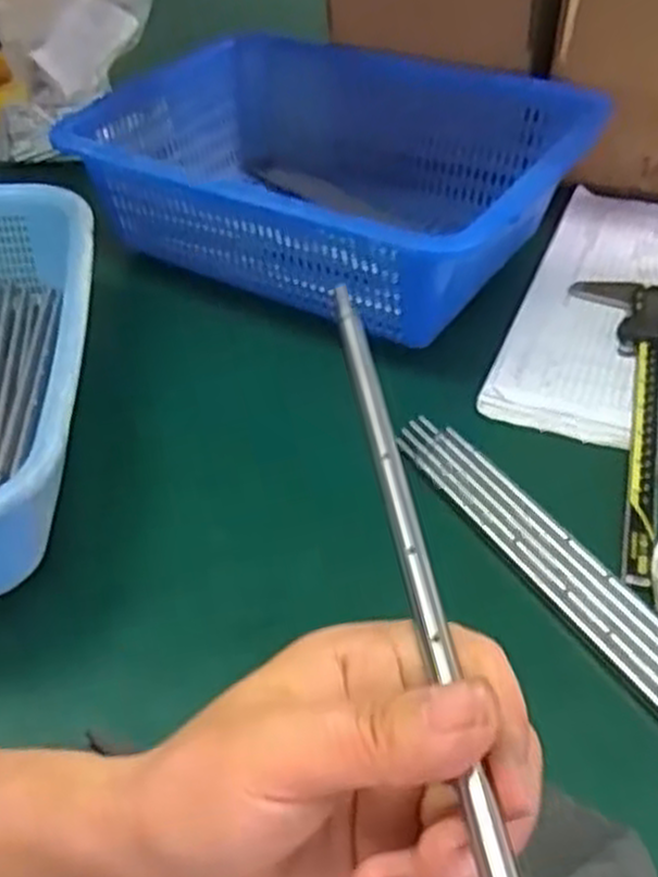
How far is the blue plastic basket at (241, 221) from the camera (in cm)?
68.1
